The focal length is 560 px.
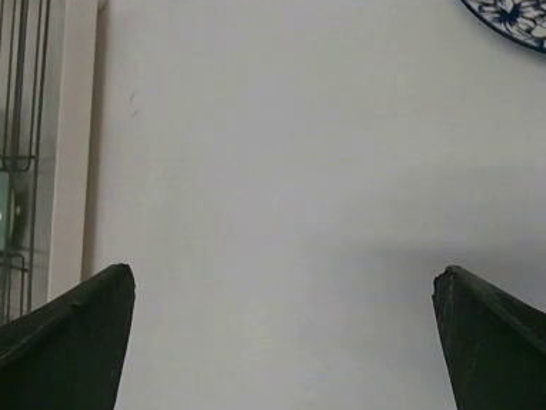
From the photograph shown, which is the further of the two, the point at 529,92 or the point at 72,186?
the point at 72,186

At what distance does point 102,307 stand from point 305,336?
27.2 centimetres

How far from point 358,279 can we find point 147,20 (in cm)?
31.7

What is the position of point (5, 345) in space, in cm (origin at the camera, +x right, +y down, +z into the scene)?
(-4.4, 2.3, 9.3)

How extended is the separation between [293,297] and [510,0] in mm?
228

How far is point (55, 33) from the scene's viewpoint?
54.6cm

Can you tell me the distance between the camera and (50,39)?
0.549m

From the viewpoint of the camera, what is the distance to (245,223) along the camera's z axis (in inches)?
16.64

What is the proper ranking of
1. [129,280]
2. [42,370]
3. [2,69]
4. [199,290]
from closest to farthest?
[42,370], [129,280], [199,290], [2,69]

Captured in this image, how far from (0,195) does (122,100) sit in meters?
0.163

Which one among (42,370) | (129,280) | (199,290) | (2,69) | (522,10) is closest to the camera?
(42,370)

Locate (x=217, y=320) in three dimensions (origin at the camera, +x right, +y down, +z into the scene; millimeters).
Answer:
(-42, 89, 438)

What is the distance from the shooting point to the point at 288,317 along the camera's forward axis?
1.287 feet

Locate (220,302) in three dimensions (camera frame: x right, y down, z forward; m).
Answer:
(-0.040, 0.075, 0.436)

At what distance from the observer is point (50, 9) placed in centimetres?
55.8

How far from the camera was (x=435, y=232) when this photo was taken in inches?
12.69

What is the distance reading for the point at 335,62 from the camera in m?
0.374

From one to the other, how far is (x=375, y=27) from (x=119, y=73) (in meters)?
0.283

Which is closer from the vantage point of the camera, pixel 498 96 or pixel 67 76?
pixel 498 96

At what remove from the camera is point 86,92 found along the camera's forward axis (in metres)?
0.534

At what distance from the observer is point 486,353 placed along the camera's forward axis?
11.1 cm

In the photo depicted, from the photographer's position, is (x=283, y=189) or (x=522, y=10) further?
(x=283, y=189)

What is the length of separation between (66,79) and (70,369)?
461 mm
